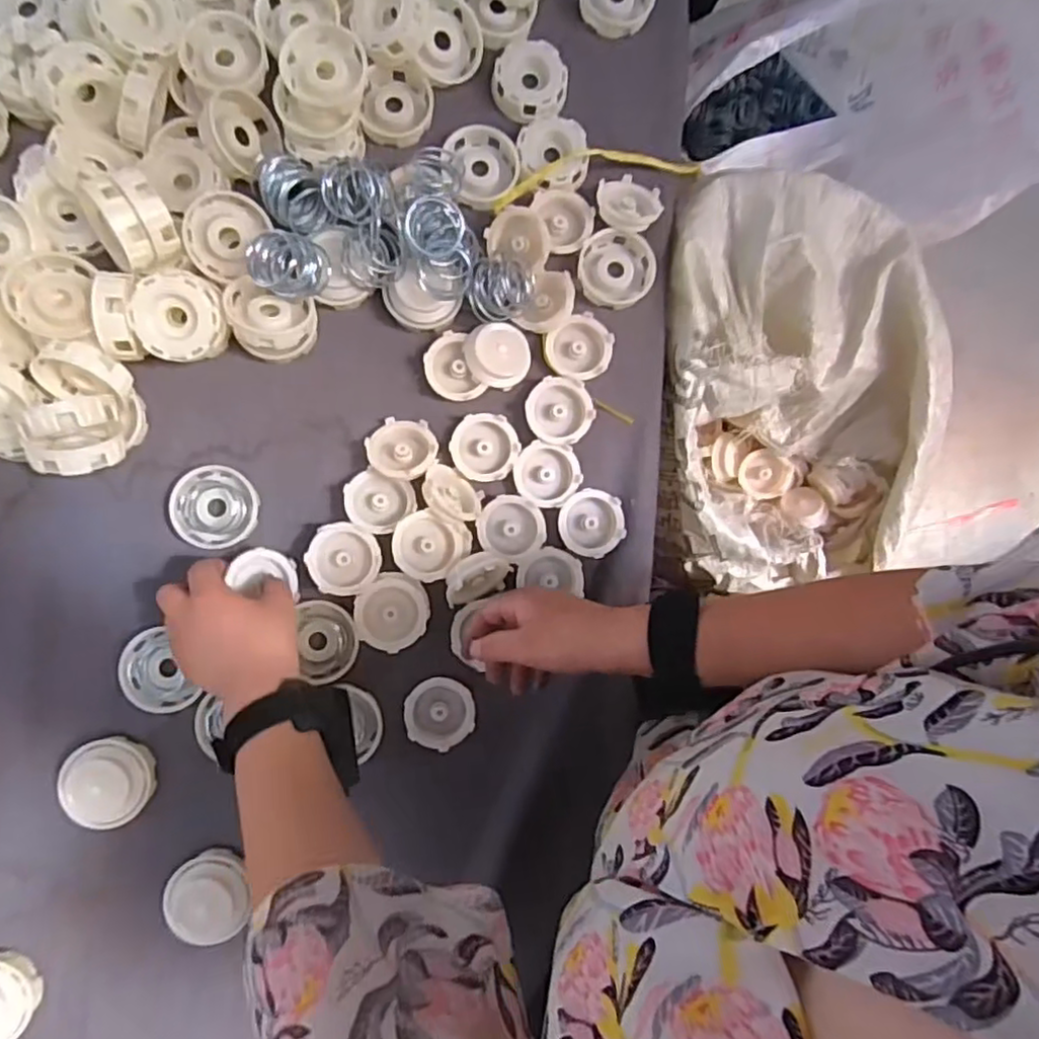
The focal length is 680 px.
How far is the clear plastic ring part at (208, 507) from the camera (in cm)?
51.7
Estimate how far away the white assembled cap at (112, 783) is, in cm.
49.3
